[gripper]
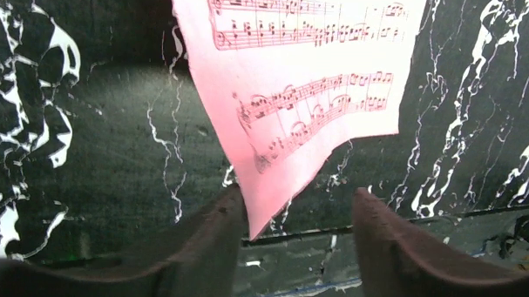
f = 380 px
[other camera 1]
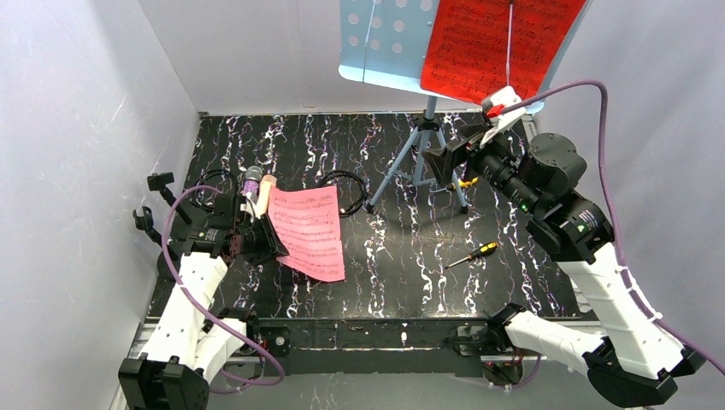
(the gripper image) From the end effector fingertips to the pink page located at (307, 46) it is 125 millimetres.
